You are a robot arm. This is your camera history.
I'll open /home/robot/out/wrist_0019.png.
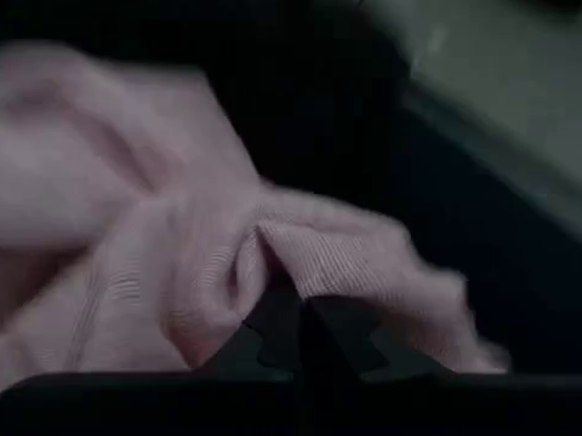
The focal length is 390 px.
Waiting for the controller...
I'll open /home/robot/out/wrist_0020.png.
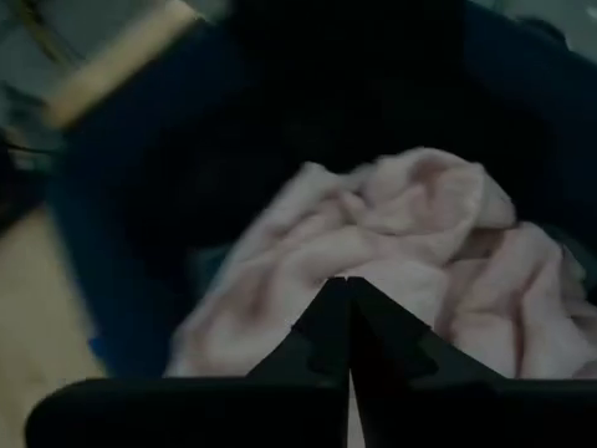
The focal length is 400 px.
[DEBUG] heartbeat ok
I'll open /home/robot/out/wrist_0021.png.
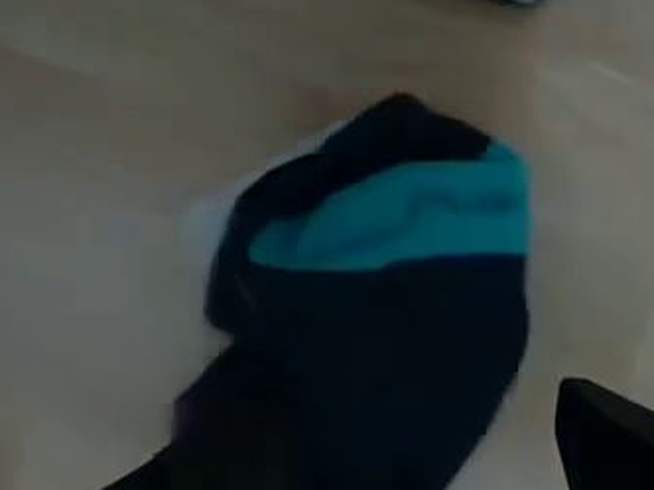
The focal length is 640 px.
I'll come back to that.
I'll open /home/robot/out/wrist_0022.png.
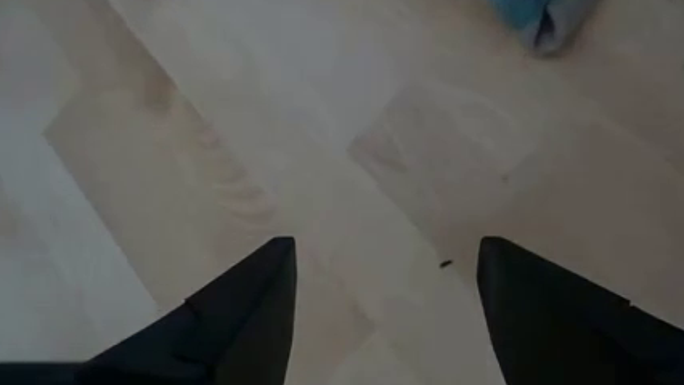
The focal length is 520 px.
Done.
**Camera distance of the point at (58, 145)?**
about 304 mm

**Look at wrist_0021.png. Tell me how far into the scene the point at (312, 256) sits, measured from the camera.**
about 135 mm

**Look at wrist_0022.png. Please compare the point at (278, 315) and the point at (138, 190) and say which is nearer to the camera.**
the point at (278, 315)

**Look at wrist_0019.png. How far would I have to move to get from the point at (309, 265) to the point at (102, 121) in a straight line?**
about 126 mm

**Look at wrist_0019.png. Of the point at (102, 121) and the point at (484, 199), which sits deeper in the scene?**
the point at (484, 199)

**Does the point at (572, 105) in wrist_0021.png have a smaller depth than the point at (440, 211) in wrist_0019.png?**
yes

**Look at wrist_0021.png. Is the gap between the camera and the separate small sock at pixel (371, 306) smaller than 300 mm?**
yes

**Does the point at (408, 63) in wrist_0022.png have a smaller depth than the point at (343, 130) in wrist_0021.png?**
no

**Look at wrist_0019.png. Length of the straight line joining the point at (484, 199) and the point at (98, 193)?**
about 178 mm

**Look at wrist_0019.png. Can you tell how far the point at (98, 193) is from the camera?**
about 155 mm

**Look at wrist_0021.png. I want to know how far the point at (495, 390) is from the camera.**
about 138 mm

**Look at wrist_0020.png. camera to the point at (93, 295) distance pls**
about 246 mm

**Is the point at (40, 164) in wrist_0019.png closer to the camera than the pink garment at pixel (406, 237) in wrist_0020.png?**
yes

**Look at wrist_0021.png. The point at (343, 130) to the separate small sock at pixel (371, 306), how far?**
about 42 mm

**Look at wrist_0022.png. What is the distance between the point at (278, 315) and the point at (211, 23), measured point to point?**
about 218 mm

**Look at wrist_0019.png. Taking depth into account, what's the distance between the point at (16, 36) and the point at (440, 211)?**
about 254 mm

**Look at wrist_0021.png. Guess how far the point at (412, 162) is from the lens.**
about 138 mm

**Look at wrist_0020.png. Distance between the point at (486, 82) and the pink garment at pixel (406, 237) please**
about 129 mm

